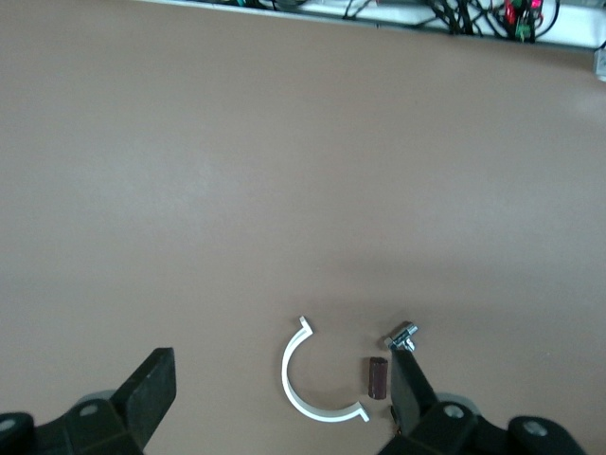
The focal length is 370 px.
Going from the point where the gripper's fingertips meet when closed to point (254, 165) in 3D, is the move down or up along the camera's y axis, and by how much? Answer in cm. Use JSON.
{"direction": "up", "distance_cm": 17.0}

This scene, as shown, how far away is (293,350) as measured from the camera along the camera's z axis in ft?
1.945

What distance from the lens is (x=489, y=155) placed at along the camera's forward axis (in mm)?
617

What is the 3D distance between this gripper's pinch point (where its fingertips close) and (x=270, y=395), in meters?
0.497

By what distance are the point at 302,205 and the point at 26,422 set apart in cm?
52.0

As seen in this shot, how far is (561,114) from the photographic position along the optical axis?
621mm

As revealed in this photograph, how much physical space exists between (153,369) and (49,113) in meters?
0.621

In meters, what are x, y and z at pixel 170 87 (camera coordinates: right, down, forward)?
(-0.218, -0.232, 0.589)

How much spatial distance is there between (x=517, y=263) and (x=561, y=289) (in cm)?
9.4

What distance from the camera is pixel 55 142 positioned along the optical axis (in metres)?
0.583

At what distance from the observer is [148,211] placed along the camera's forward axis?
23.36 inches

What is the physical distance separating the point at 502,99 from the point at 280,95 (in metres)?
0.373

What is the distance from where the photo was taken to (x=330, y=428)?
61.8cm

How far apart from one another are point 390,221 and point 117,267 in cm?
45.4

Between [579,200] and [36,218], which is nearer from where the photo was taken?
[36,218]

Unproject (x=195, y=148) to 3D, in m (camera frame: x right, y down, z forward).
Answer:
(-0.179, -0.135, 0.594)

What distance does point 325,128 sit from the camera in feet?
1.976

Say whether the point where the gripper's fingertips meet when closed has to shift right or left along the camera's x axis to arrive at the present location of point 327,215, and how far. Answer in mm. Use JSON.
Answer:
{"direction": "right", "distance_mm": 45}

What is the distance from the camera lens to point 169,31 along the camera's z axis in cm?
58.6

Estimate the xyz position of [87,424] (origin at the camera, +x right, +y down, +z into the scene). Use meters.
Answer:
(-0.059, 0.052, 0.098)

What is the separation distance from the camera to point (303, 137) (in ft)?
1.972

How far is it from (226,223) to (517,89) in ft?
1.764

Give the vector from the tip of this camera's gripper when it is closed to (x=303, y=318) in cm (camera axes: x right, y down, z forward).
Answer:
(0.6, 8.0, 43.5)
